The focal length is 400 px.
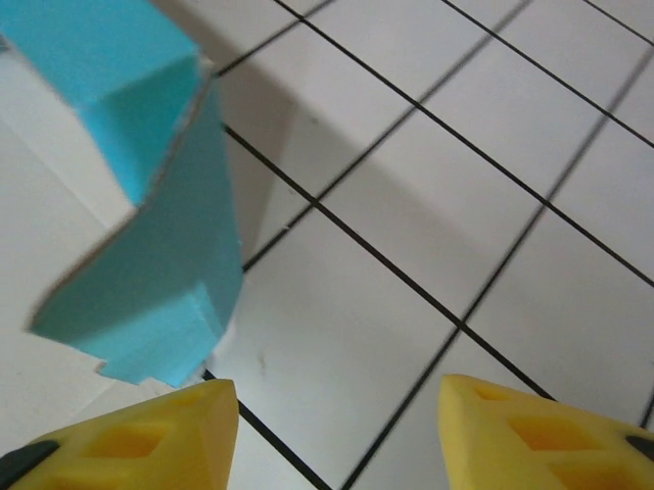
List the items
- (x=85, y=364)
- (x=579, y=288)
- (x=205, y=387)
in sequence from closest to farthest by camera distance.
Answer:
(x=205, y=387), (x=85, y=364), (x=579, y=288)

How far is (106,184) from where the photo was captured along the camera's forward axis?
0.206 m

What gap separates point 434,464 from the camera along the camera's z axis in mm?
179

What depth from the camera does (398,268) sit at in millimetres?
213

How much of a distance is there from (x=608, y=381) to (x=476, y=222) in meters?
0.106

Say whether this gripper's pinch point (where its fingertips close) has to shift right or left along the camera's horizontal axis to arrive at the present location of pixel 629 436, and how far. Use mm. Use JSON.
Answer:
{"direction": "right", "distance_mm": 45}

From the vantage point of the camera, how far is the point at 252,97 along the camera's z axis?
0.792ft

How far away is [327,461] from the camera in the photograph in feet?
0.568

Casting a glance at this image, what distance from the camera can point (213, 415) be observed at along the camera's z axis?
0.078m

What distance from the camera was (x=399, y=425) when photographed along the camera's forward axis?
0.602 ft

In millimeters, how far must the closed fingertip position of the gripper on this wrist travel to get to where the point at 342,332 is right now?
103

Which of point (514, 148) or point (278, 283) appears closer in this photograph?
point (278, 283)

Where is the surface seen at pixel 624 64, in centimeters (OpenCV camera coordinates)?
(22.6, -14.0, 30.4)

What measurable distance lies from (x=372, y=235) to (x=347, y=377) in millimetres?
75

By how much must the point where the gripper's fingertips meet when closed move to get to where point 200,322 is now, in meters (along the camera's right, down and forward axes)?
(-0.046, -0.009, 0.048)

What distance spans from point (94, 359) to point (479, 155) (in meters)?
0.235

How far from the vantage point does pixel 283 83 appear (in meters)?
0.249

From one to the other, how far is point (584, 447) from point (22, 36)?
116mm

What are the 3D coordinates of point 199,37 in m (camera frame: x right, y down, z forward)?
(-0.080, -0.134, 0.253)

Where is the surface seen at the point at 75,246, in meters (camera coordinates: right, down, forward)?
(-0.120, -0.001, 0.191)

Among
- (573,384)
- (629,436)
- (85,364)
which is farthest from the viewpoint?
(573,384)

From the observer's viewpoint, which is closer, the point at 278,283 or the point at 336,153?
the point at 278,283

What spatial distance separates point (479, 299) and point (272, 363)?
0.369ft

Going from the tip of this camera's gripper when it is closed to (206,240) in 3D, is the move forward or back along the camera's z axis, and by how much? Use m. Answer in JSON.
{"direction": "forward", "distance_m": 0.019}

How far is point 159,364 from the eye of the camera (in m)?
0.136

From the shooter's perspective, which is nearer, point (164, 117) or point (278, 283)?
point (164, 117)

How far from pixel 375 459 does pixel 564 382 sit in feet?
0.346
